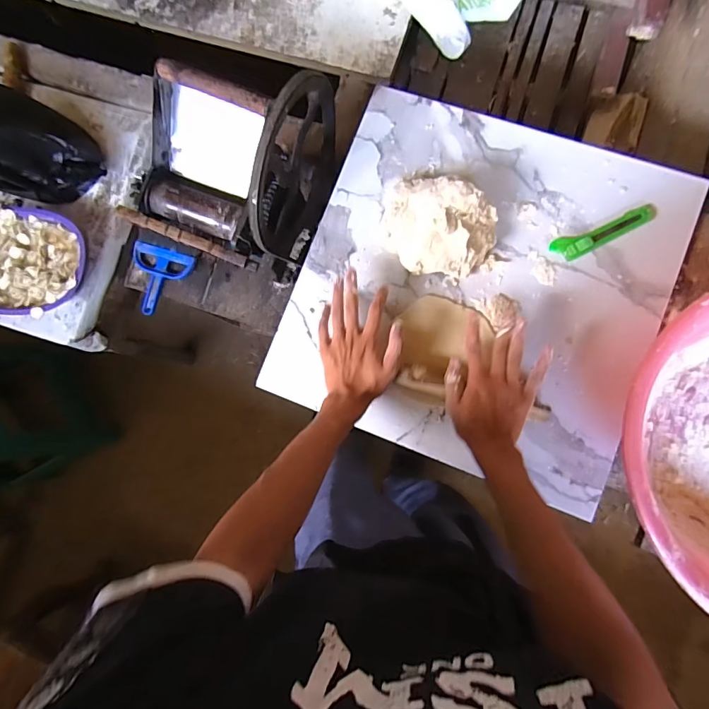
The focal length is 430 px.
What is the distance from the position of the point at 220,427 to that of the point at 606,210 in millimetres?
1310

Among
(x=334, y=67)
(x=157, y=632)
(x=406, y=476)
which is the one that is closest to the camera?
(x=157, y=632)

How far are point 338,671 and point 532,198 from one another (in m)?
0.61

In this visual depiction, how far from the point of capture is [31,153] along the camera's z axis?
84.7cm

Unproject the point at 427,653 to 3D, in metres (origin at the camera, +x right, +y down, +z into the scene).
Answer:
(0.061, 0.249, 0.356)

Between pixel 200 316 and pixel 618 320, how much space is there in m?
1.25

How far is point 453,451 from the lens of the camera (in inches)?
23.09

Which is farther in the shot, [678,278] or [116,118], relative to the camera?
[116,118]

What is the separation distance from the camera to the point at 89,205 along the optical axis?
93.6 centimetres

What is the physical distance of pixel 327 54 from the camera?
890mm

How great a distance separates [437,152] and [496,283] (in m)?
0.21

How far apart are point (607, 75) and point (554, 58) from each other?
14.9cm

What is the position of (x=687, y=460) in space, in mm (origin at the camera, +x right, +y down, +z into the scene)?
(439, 140, 564)

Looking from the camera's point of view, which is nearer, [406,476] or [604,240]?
[604,240]

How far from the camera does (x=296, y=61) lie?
0.90m

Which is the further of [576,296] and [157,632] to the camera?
[576,296]

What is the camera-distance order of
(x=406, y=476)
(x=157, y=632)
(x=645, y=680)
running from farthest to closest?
(x=406, y=476) → (x=645, y=680) → (x=157, y=632)

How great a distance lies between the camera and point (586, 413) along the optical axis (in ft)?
1.91

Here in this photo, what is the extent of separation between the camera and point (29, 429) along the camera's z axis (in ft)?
4.70

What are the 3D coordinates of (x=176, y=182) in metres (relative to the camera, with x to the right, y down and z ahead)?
(-0.275, -0.266, 0.661)

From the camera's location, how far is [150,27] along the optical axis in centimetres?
93.9

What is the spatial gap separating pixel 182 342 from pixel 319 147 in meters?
0.95

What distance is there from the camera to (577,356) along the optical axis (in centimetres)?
59.2
